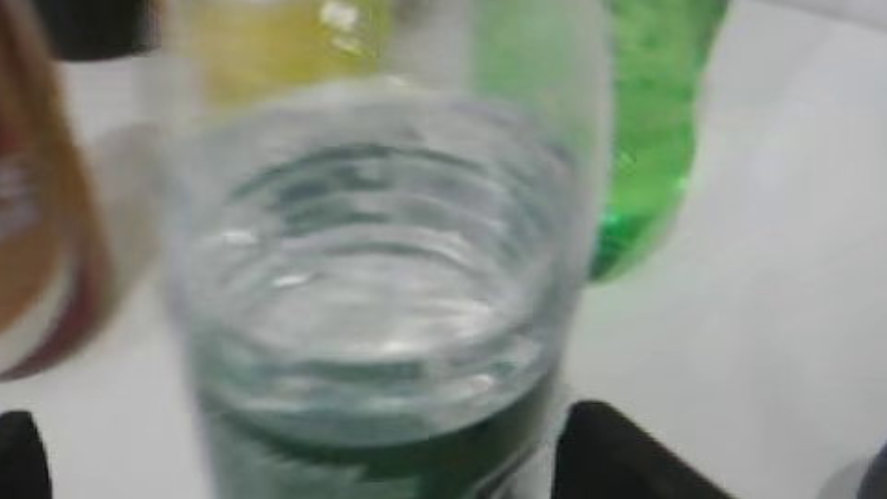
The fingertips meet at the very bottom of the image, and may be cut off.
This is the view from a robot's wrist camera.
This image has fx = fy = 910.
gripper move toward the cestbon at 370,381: 0.7 centimetres to the right, 2.0 centimetres up, 0.9 centimetres back.
